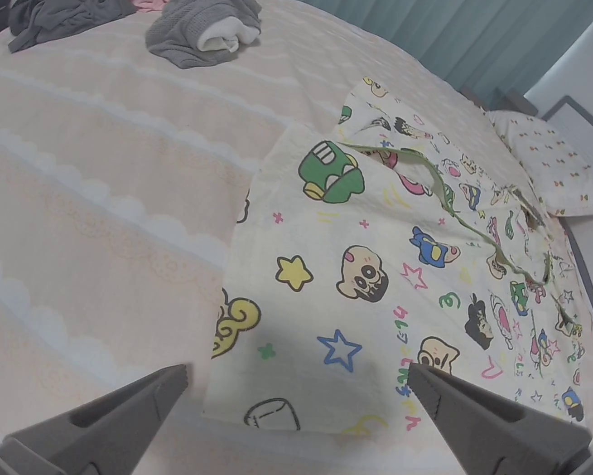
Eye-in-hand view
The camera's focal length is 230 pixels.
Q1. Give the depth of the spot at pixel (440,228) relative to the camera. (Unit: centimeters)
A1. 19.3 cm

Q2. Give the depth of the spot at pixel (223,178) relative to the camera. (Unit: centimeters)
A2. 15.6 cm

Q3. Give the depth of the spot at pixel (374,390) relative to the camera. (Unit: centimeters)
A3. 11.1 cm

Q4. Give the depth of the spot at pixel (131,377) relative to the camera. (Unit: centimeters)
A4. 8.1 cm

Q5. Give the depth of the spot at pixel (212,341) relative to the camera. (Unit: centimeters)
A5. 10.3 cm

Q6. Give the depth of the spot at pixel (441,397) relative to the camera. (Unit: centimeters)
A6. 6.0 cm

